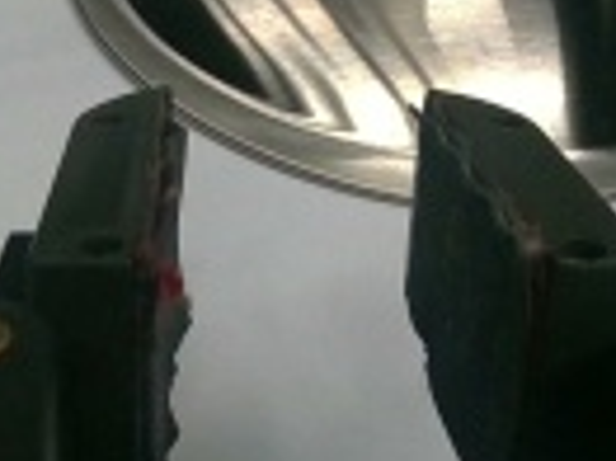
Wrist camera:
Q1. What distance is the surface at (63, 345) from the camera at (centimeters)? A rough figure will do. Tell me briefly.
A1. Looking through the camera, the surface at (63, 345) is about 7 cm away.

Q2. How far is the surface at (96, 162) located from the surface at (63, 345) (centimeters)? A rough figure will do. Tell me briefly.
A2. From the surface at (96, 162) to the surface at (63, 345) it is 2 cm.

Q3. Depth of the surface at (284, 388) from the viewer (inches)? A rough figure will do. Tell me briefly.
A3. The surface at (284, 388) lies at roughly 6 in from the camera.

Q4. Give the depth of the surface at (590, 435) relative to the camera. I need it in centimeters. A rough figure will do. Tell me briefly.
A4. Measured from the camera, the surface at (590, 435) is 8 cm away.

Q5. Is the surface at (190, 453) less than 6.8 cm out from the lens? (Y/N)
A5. N

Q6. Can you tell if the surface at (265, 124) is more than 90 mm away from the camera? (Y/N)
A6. Y

